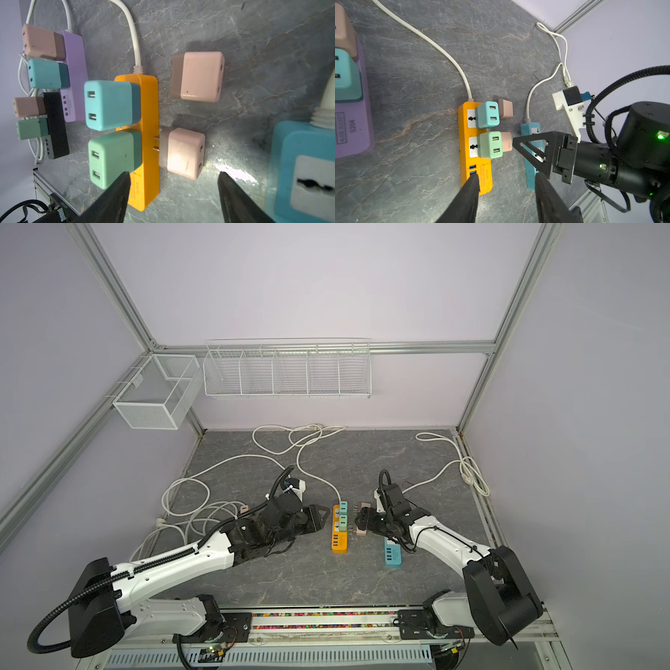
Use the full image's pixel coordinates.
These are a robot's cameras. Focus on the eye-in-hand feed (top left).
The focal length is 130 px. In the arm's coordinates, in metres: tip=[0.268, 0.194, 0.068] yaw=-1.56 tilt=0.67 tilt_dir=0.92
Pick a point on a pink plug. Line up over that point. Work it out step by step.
Pink plug: at (183, 152)
Spot straight below the gripper: (188, 161)
Gap right in the picture ≈ -0.006 m
Gap up in the picture ≈ 0.007 m
Picture right, in the arm's axes = (cos(yaw), sin(yaw)) = (cos(-1.56), sin(-1.56)) = (0.011, -1.000)
Picture up, in the arm's axes = (-sin(yaw), cos(yaw)) = (1.000, 0.011)
Move = gap right * picture right + gap up * picture up = -0.006 * (0.011, -1.000) + 0.007 * (1.000, 0.011) = (0.007, 0.006) m
New position = tip + move = (0.268, 0.194) + (0.007, 0.006) = (0.275, 0.200) m
Length of the move = sqrt(0.007^2 + 0.006^2) = 0.009 m
Lined up before the move (within 0.02 m)? 0.009 < 0.02, so yes
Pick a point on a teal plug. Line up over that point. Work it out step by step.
Teal plug: at (108, 104)
Spot straight below the gripper: (188, 161)
Gap right in the picture ≈ -0.055 m
Gap up in the picture ≈ 0.052 m
Picture right, in the arm's axes = (cos(yaw), sin(yaw)) = (cos(-1.56), sin(-1.56)) = (0.011, -1.000)
Picture up, in the arm's axes = (-sin(yaw), cos(yaw)) = (1.000, 0.011)
Move = gap right * picture right + gap up * picture up = -0.055 * (0.011, -1.000) + 0.052 * (1.000, 0.011) = (0.051, 0.056) m
New position = tip + move = (0.268, 0.194) + (0.051, 0.056) = (0.319, 0.250) m
Length of the move = sqrt(0.051^2 + 0.056^2) = 0.076 m
Lined up before the move (within 0.02 m)? 0.076 >= 0.02, so no
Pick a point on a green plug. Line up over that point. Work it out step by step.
Green plug: at (112, 156)
Spot straight below the gripper: (188, 161)
Gap right in the picture ≈ -0.056 m
Gap up in the picture ≈ 0.008 m
Picture right, in the arm's axes = (cos(yaw), sin(yaw)) = (cos(-1.56), sin(-1.56)) = (0.011, -1.000)
Picture up, in the arm's axes = (-sin(yaw), cos(yaw)) = (1.000, 0.011)
Move = gap right * picture right + gap up * picture up = -0.056 * (0.011, -1.000) + 0.008 * (1.000, 0.011) = (0.007, 0.056) m
New position = tip + move = (0.268, 0.194) + (0.007, 0.056) = (0.275, 0.250) m
Length of the move = sqrt(0.007^2 + 0.056^2) = 0.056 m
Lined up before the move (within 0.02 m)? 0.056 >= 0.02, so no
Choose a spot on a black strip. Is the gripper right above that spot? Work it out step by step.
Black strip: at (56, 125)
Spot straight below the gripper: (188, 161)
Gap right in the picture ≈ -0.370 m
Gap up in the picture ≈ -0.009 m (measured parallel to the ground, though from here the point appears above the landing spot)
Picture right, in the arm's axes = (cos(yaw), sin(yaw)) = (cos(-1.56), sin(-1.56)) = (0.011, -1.000)
Picture up, in the arm's axes = (-sin(yaw), cos(yaw)) = (1.000, 0.011)
Move = gap right * picture right + gap up * picture up = -0.370 * (0.011, -1.000) + (-0.009) * (1.000, 0.011) = (-0.013, 0.370) m
New position = tip + move = (0.268, 0.194) + (-0.013, 0.370) = (0.255, 0.564) m
Length of the move = sqrt((-0.013)^2 + 0.370^2) = 0.370 m
Lined up (within 0.02 m)? 0.370 >= 0.02, so no
